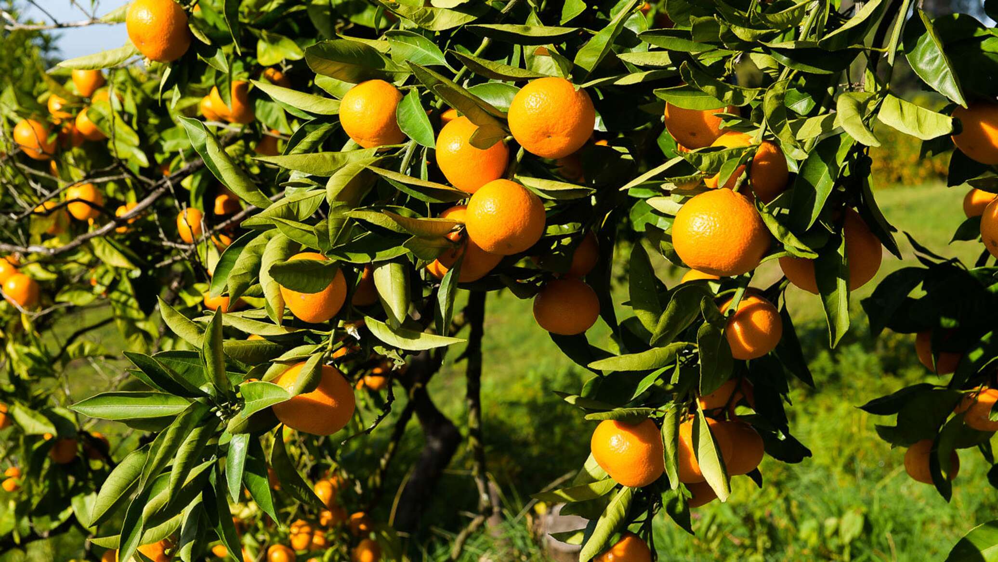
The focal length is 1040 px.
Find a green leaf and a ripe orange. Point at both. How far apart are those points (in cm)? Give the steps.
Green leaf: pixel (407, 337), depth: about 71.6 cm
Ripe orange: pixel (854, 257), depth: about 73.1 cm
Difference in the image plane: about 31.8 cm
Depth difference = 73.1 - 71.6 = 1.5 cm
Straight-line distance = sqrt(difference in the image plane^2 + depth difference^2) = sqrt(31.8^2 + 1.5^2) = 31.8 cm
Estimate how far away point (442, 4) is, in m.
0.751
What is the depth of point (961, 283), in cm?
91.5
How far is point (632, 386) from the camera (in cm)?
83.9
